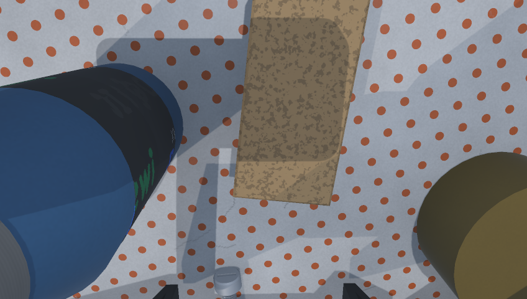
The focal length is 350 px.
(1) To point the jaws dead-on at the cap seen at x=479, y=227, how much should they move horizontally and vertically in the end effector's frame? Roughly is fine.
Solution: Right 72 millimeters and up 41 millimeters.
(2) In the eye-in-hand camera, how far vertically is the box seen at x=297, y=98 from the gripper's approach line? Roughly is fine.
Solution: Up 84 millimeters.
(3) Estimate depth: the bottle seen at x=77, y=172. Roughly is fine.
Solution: About 60 millimeters.
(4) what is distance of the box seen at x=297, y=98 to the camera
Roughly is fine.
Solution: About 97 millimeters.
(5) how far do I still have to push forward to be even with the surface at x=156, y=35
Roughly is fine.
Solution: About 8 millimeters.
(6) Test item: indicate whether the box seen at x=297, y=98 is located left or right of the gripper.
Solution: Right.
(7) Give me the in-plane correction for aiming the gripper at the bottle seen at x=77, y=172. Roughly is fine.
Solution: Left 31 millimeters and up 78 millimeters.
